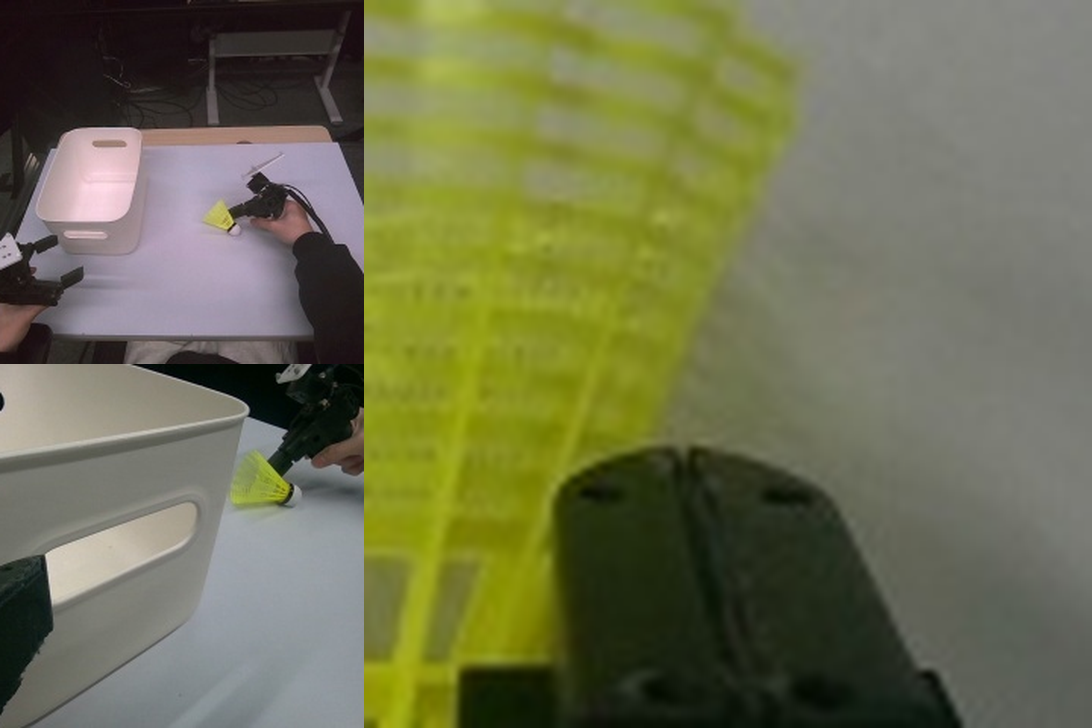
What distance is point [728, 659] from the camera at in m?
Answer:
0.077
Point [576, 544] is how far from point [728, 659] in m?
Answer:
0.015
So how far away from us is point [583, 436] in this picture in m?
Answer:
0.098
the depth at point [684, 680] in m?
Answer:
0.076
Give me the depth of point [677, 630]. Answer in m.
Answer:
0.080
